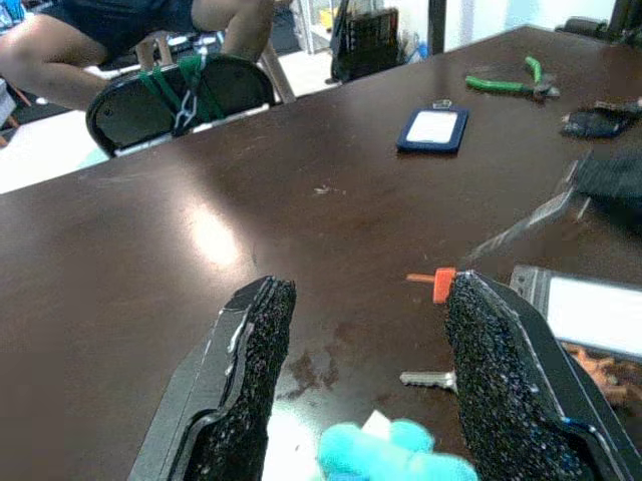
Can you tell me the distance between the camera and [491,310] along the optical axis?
0.085 metres

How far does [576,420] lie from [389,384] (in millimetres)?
198

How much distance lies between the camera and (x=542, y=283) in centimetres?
28.3

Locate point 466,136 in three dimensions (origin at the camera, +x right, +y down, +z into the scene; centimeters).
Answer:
(15.3, -11.3, 44.9)

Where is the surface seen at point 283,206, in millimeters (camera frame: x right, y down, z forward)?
(-43, -33, 410)

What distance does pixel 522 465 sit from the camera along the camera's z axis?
0.069 meters

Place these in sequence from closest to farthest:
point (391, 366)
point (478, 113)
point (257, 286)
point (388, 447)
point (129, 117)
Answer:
point (257, 286) < point (388, 447) < point (391, 366) < point (478, 113) < point (129, 117)

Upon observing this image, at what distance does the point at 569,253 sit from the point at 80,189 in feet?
1.781

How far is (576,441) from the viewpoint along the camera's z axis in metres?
0.060

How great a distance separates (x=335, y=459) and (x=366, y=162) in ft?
1.029

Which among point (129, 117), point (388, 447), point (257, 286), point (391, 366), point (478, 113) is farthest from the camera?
point (129, 117)

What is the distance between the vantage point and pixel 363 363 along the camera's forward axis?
263 mm

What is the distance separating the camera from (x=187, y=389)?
6.8 cm

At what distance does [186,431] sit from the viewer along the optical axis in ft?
0.201

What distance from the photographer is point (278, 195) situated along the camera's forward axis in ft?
1.402

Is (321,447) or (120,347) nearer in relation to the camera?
(321,447)

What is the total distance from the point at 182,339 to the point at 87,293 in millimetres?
123

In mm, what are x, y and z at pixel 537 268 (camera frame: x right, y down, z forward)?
(150, 20, 293)

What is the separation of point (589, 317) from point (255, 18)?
3.405 ft

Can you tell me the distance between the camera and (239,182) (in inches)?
18.25

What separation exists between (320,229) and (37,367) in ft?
0.793

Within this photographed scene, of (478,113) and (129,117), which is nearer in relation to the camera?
(478,113)

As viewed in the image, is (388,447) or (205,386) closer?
(205,386)
